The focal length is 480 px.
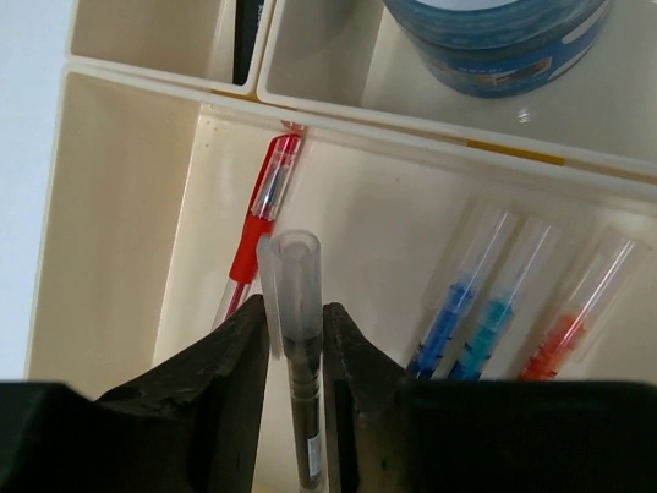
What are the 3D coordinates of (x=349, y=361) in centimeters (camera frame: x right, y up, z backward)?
(0.4, -2.3, -9.5)

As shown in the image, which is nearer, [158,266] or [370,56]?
[370,56]

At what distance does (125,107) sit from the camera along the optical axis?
0.582ft

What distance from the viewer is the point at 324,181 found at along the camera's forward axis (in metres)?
0.196

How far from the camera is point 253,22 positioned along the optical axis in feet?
0.608

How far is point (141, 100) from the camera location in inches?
7.20

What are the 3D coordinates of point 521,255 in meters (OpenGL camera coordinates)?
(0.067, -0.003, -0.169)

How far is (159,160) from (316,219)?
71 millimetres

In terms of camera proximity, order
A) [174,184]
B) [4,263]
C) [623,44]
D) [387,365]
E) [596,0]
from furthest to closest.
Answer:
[4,263] → [174,184] → [623,44] → [596,0] → [387,365]

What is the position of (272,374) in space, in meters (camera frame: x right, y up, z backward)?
(-0.025, -0.057, -0.210)

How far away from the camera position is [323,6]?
0.145 metres

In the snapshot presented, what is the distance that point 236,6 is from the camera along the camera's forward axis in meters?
0.189

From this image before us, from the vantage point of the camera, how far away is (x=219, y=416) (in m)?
0.081

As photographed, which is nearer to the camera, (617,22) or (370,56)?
(617,22)

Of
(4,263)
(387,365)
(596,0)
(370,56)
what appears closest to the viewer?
(387,365)

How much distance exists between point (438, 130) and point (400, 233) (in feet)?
0.245

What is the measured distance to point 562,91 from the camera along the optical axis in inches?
6.44

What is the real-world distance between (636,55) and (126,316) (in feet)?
0.708

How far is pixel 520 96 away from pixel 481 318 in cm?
7.9

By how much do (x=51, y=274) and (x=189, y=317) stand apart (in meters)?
0.070

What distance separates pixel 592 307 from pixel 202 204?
16.2cm

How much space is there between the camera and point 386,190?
0.187 metres

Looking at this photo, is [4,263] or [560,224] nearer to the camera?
[560,224]
